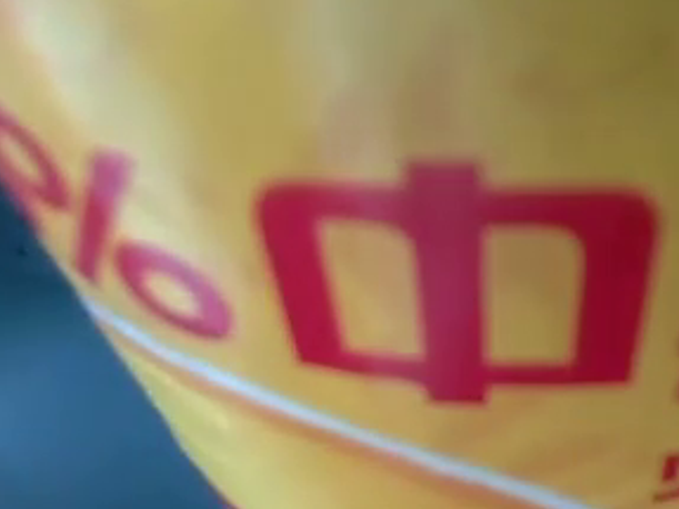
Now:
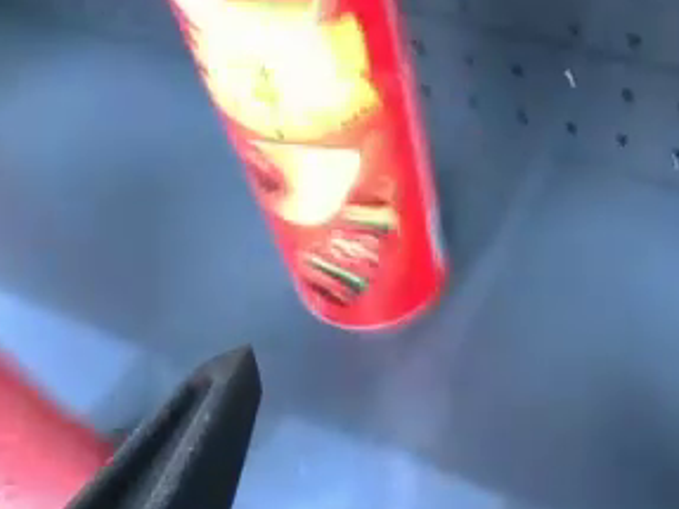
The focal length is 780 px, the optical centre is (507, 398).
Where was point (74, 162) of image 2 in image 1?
[63, 500]
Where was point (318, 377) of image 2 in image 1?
out of view
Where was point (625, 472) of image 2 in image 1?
out of view
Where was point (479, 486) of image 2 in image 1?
out of view
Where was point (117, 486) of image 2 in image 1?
on the gripper
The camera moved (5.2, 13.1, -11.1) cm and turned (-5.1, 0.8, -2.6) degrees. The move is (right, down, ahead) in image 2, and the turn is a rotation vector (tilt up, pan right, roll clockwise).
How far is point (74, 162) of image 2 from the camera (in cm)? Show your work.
Same point in image 1: (63, 500)
Lens distortion: small
Without the rotation = (63, 500) rotated by (5.1, -0.8, 2.6) degrees = (49, 410)
Disparity in y = 410 - 162 = 248 px
Pixels from centre = 410 - 398 = 12 px
Depth = (focal length · move down - pixels from centre · move ahead) / disparity = (780 · 13.1 - 12 · (-11.1)) / 248 = (10218 - (-133.2)) / 248 = 10351.2 / 248 = 41.7 cm
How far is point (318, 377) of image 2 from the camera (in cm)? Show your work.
Same point in image 1: out of view, so can't triangulate
Depth by eye ≈ 33.2 cm
